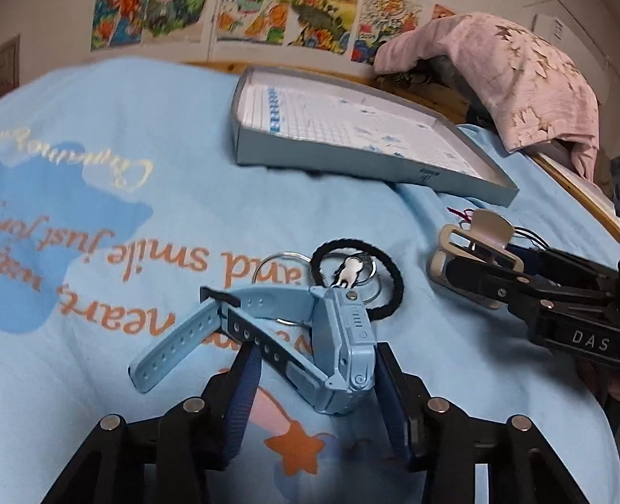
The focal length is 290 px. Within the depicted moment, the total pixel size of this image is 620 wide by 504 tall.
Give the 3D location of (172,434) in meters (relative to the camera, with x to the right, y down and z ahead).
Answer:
(-0.036, 0.046, 0.058)

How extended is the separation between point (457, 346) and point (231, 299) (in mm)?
110

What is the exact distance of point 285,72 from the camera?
389mm

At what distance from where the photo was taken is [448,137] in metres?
0.443

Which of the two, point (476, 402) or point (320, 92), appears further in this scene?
point (320, 92)

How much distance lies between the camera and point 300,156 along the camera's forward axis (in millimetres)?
239

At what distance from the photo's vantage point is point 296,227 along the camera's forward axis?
0.191 meters

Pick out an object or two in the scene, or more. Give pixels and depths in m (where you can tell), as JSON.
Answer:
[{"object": "black hair tie", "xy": [395, 275]}, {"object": "bed sheet", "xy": [82, 371], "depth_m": 0.079}]

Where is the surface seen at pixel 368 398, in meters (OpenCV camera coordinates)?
(0.023, 0.058, 0.104)

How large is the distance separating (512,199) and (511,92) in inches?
11.85

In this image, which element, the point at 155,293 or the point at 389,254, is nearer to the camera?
the point at 155,293

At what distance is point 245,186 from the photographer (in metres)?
0.221

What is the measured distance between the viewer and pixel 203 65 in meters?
0.909

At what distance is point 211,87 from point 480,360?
39.3 cm

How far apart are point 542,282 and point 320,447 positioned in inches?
5.15

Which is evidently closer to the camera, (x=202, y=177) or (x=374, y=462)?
(x=374, y=462)

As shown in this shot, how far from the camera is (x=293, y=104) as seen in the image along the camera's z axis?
0.350 m

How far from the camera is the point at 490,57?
44.9 cm
